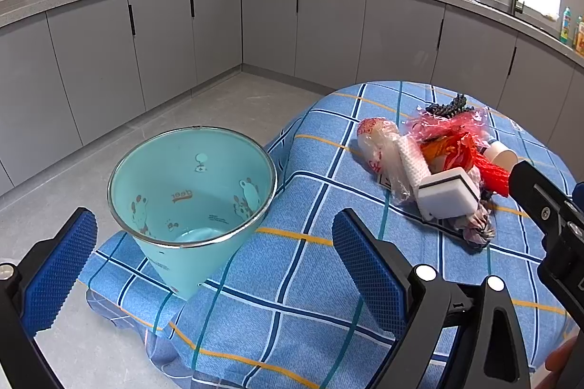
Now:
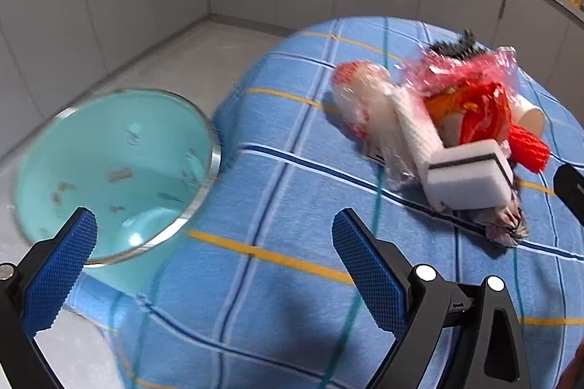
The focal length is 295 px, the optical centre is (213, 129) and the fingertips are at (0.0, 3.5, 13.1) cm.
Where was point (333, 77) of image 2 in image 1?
[358, 129]
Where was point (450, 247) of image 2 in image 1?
[435, 243]
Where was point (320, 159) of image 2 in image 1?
[348, 183]
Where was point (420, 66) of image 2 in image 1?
[417, 122]
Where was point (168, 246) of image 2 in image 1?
[236, 241]
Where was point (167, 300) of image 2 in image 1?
[237, 278]
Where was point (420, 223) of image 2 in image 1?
[414, 226]
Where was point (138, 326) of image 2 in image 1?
[208, 304]
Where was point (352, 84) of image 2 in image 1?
[371, 134]
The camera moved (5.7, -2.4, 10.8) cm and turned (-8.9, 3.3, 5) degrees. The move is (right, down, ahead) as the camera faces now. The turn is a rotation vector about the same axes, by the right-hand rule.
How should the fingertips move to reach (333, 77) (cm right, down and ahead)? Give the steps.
Same point in image 1: (358, 129)
Lens distortion: too large to triangulate
Estimated depth ~ 25.0 cm
Right of the camera ~ 11.0 cm
Down from the camera ~ -4.8 cm
Offset = (right, down, depth) - fingertips = (11.0, -4.8, 25.0) - (0.0, 3.5, 13.1) = (11.0, -8.3, 11.9) cm
Is that point where the fingertips would close? no
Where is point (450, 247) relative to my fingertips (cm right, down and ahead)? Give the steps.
Same point in image 1: (435, 243)
Lens distortion: large, but it has little effect on this depth
Corrected for the turn = (435, 243) rotated by (8.9, -3.3, -5) degrees = (408, 172)
Shift in y = 172 - 247 = -75 px
Pixels from centre = 172 - 129 = 43 px
Depth = (focal length * move down - pixels from centre * move ahead) / shift = (295 * (-2.4) - 43 * 10.8) / (-75) = (-708 - 464.4) / (-75) = -1172.4 / (-75) = 15.6 cm
Right of the camera ~ 18.0 cm
Down from the camera ~ 9.0 cm
Offset = (right, down, depth) - fingertips = (18.0, 9.0, 15.6) - (0.0, 3.5, 13.1) = (18.0, 5.5, 2.5) cm
Is that point where the fingertips would close? no
